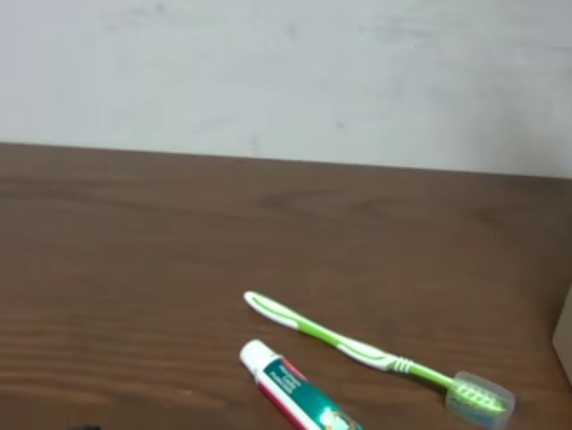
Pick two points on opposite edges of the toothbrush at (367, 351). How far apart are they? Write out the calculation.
Real size ≈ 18.9 cm
Opposite edges: (243, 296), (508, 414)
Size in the image = √((508 − 243)² + (414 − 296)²) = 290 px
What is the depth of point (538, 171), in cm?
63.5
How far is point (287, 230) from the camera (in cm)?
48.7
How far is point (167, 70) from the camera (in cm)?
55.4
